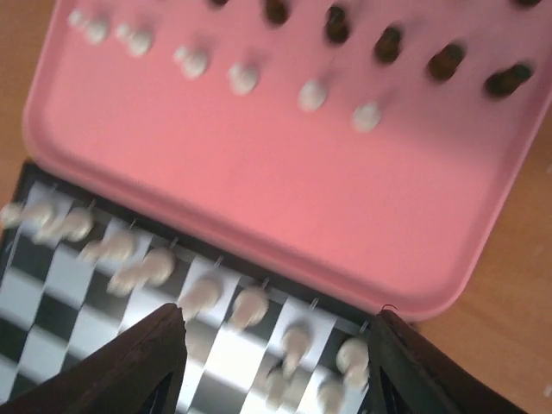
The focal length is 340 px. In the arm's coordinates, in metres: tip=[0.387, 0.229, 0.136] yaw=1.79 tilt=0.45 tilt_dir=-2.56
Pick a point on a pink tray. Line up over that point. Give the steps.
Pink tray: pixel (378, 217)
Where the gripper would land: (313, 255)
Offset right in the picture ≈ 0.039 m
Offset up in the picture ≈ 0.025 m
Picture right, in the arm's axes = (cos(yaw), sin(yaw)) = (cos(1.79), sin(1.79)) = (-0.217, 0.976)
Picture up, in the arm's axes = (-sin(yaw), cos(yaw)) = (-0.976, -0.217)
Move = offset right * picture right + offset up * picture up = 0.039 * (-0.217, 0.976) + 0.025 * (-0.976, -0.217) = (-0.033, 0.033) m
Goal = tip + move = (0.387, 0.229) + (-0.033, 0.033) = (0.354, 0.262) m
Length of the move = sqrt((-0.033)^2 + 0.033^2) = 0.047 m
Lined up before moving (within 0.02 m)? 0.047 >= 0.02, so no
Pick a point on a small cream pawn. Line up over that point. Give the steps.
Small cream pawn: pixel (351, 361)
Where the gripper would land: (313, 255)
Offset right in the picture ≈ 0.024 m
Offset up in the picture ≈ -0.053 m
Picture right, in the arm's axes = (cos(yaw), sin(yaw)) = (cos(1.79), sin(1.79)) = (-0.217, 0.976)
Picture up, in the arm's axes = (-sin(yaw), cos(yaw)) = (-0.976, -0.217)
Move = offset right * picture right + offset up * picture up = 0.024 * (-0.217, 0.976) + (-0.053) * (-0.976, -0.217) = (0.047, 0.035) m
Goal = tip + move = (0.387, 0.229) + (0.047, 0.035) = (0.434, 0.264) m
Length of the move = sqrt(0.047^2 + 0.035^2) = 0.059 m
Lined up before moving (within 0.02 m)? 0.059 >= 0.02, so no
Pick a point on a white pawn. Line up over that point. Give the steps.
White pawn: pixel (252, 301)
Where the gripper would land: (313, 255)
Offset right in the picture ≈ -0.034 m
Offset up in the picture ≈ -0.024 m
Picture right, in the arm's axes = (cos(yaw), sin(yaw)) = (cos(1.79), sin(1.79)) = (-0.217, 0.976)
Picture up, in the arm's axes = (-sin(yaw), cos(yaw)) = (-0.976, -0.217)
Move = offset right * picture right + offset up * picture up = -0.034 * (-0.217, 0.976) + (-0.024) * (-0.976, -0.217) = (0.031, -0.028) m
Goal = tip + move = (0.387, 0.229) + (0.031, -0.028) = (0.418, 0.201) m
Length of the move = sqrt(0.031^2 + (-0.028)^2) = 0.042 m
Lined up before moving (within 0.02 m)? 0.042 >= 0.02, so no
